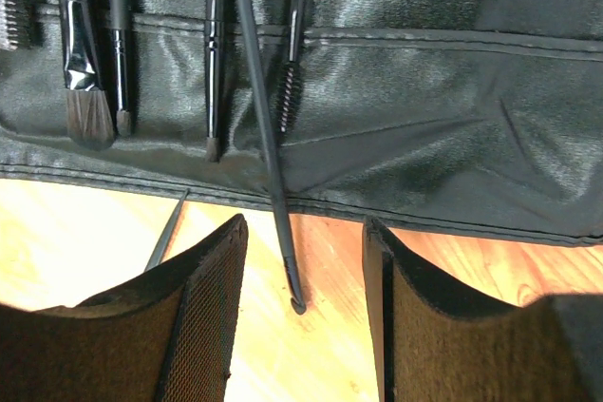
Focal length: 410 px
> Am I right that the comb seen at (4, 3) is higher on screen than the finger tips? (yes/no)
yes
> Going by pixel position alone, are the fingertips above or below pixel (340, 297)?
above
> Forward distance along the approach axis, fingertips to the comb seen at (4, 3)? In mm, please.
62 mm
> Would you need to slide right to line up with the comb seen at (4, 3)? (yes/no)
no
